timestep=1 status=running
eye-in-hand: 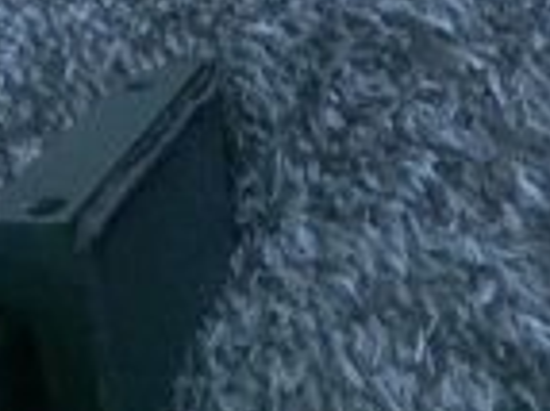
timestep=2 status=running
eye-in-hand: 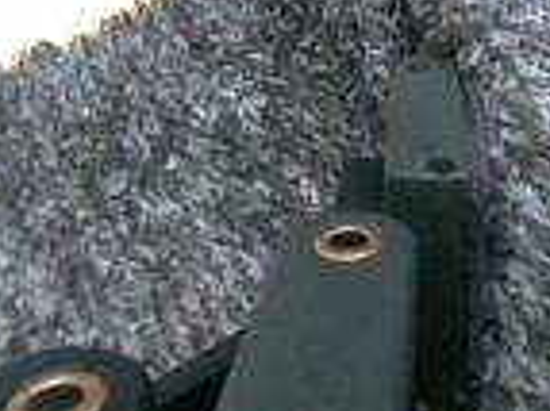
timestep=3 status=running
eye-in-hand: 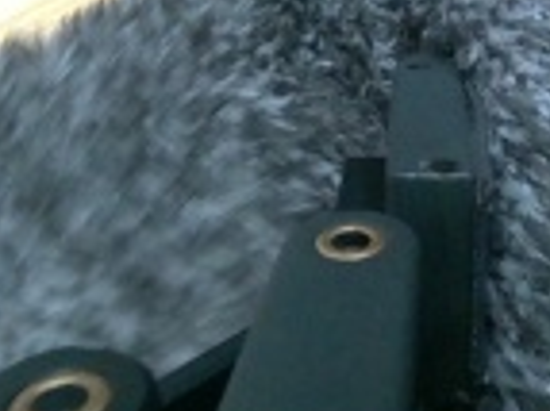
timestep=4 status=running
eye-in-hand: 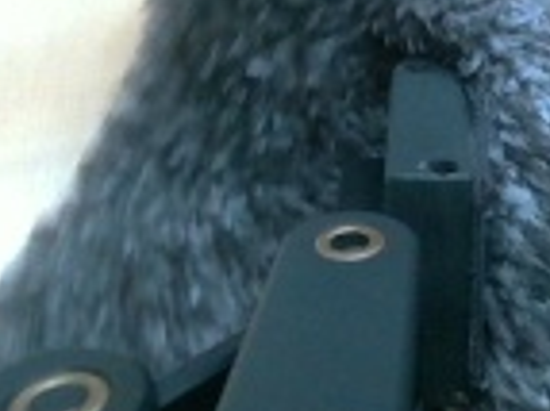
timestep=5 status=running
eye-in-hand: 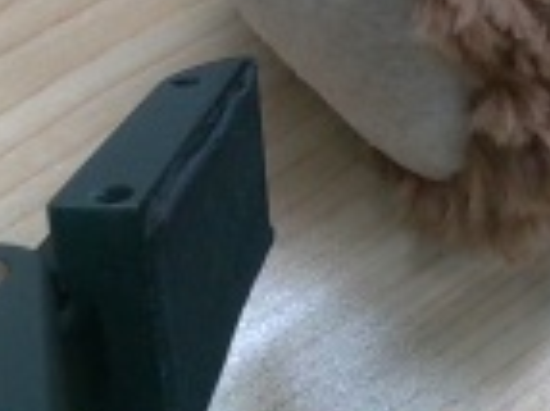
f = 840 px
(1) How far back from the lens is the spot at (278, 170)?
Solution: about 0.15 metres
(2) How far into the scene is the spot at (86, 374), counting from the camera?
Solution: about 0.08 metres
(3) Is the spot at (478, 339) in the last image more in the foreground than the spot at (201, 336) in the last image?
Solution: no
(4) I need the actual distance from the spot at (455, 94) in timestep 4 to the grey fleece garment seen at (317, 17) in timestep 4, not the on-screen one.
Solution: about 0.04 metres
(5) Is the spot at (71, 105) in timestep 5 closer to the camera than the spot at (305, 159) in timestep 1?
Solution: no
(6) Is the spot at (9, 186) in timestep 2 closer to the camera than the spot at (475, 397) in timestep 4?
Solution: no
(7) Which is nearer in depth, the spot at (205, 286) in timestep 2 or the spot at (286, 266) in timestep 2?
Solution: the spot at (286, 266) in timestep 2
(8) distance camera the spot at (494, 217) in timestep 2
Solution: about 0.09 metres
